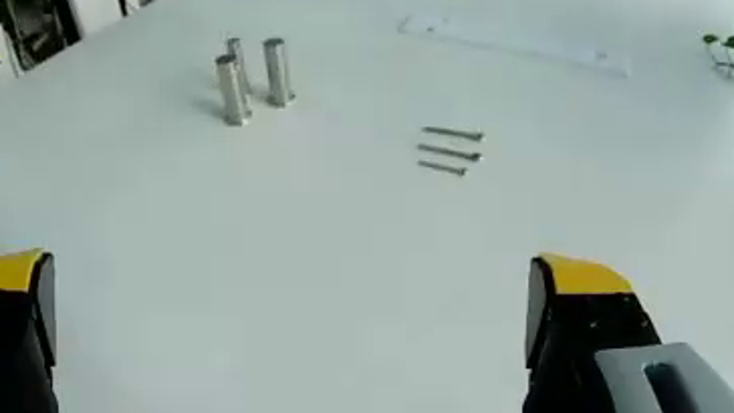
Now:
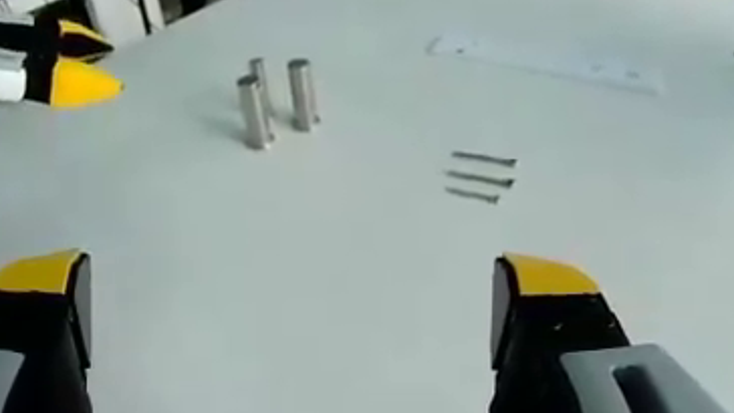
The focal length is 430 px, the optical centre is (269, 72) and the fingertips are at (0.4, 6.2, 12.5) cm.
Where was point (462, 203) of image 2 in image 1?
[432, 176]
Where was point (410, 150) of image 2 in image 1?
[383, 126]
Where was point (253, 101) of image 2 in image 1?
[230, 79]
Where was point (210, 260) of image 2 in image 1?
[192, 232]
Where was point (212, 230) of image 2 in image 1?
[193, 204]
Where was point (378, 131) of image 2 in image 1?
[351, 108]
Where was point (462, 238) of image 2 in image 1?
[435, 214]
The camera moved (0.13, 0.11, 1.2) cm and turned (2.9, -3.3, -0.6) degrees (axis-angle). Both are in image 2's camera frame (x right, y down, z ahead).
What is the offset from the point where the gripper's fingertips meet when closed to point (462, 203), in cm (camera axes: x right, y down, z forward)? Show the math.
Same point in image 1: (432, 176)
Lens distortion: too large to triangulate
Depth ~ 27.3 cm
Right of the camera ~ 13.7 cm
Down from the camera ~ 9.3 cm
From the fingertips = (right, down, depth) - fingertips = (13.7, 9.3, 27.3) - (0.4, 6.2, 12.5) = (13.3, 3.1, 14.8) cm
Between the fingers? no
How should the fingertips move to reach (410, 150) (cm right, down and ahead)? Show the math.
Same point in image 1: (383, 126)
Lens distortion: small
With the camera's turn undone = (383, 126) rotated by (-2.9, 3.3, 0.6) degrees = (410, 151)
Disparity in y = 151 - 150 = 1 px, too small to triangulate
Depth ~ 33.8 cm
Right of the camera ~ 11.6 cm
Down from the camera ~ 6.4 cm
From the fingertips = (right, down, depth) - fingertips = (11.6, 6.4, 33.8) - (0.4, 6.2, 12.5) = (11.2, 0.2, 21.3) cm
Between the fingers? no
